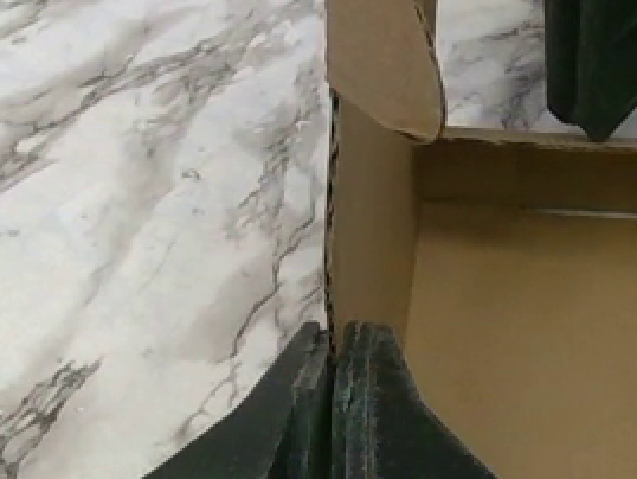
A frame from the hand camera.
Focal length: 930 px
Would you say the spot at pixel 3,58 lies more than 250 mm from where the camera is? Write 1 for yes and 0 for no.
1
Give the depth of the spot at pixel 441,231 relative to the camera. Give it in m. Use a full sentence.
The spot at pixel 441,231 appears at a camera distance of 0.358 m.
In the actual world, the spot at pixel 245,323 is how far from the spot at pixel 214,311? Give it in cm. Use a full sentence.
The distance separating the spot at pixel 245,323 and the spot at pixel 214,311 is roughly 1.3 cm.
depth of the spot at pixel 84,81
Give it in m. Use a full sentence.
In camera coordinates, the spot at pixel 84,81 has a depth of 0.454 m.
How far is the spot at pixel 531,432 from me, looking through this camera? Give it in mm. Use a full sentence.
The camera is separated from the spot at pixel 531,432 by 287 mm.
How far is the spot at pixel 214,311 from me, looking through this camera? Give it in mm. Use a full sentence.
From the viewpoint of this photo, the spot at pixel 214,311 is 340 mm away.
